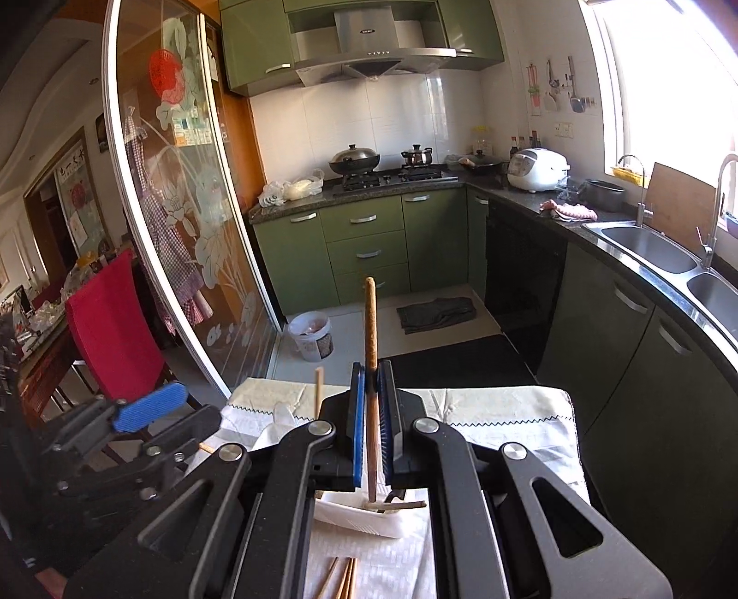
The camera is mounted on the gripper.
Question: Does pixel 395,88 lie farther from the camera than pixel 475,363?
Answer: yep

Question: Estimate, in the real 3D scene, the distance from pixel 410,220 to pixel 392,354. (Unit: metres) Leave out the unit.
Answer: 0.77

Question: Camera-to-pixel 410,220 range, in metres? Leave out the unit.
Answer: 1.59

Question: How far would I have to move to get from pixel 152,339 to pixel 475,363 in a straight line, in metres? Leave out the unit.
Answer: 1.57

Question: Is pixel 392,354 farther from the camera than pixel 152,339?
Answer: yep

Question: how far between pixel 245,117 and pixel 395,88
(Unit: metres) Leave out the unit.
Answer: 1.07

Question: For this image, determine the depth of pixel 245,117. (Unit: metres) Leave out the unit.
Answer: 1.51

